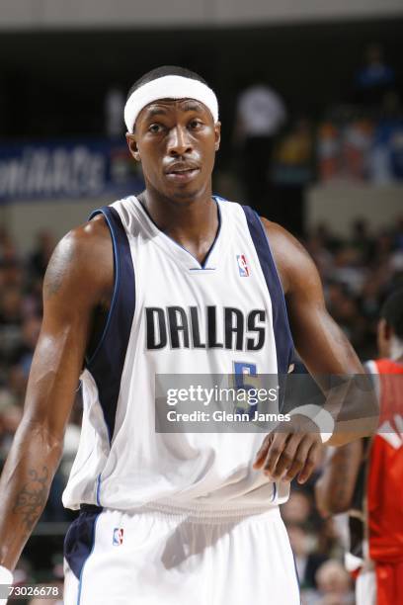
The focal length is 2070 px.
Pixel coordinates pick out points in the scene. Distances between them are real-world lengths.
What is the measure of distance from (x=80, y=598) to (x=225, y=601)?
1.18 feet

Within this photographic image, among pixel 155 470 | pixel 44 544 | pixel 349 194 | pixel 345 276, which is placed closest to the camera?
pixel 155 470

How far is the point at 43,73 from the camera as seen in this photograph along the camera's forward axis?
110 ft

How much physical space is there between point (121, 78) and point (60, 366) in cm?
2934

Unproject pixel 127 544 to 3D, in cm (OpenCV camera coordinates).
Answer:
(-18, 61, 518)

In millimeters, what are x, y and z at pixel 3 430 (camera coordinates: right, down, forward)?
(-1464, 946, 15273)

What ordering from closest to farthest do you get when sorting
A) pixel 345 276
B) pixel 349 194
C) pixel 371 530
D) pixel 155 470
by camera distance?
pixel 155 470 → pixel 371 530 → pixel 345 276 → pixel 349 194

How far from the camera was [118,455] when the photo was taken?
17.4 ft

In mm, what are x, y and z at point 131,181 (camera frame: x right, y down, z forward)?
(-780, -1354, 23125)

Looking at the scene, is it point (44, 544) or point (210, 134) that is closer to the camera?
point (210, 134)

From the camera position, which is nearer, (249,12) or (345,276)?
(345,276)

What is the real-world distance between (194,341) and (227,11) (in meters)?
23.5

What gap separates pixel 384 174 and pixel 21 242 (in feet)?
17.5

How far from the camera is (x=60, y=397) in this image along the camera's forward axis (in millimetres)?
5074

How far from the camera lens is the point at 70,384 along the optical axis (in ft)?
16.8

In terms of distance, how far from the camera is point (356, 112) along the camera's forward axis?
26.5 metres

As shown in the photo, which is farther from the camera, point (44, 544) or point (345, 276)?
point (345, 276)

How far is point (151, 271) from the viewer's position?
17.9 feet

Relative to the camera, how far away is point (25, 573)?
35.4 feet

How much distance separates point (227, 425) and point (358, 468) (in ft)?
6.44

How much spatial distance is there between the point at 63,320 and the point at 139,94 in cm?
82

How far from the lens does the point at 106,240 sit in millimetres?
5418

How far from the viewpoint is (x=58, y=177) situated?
928 inches
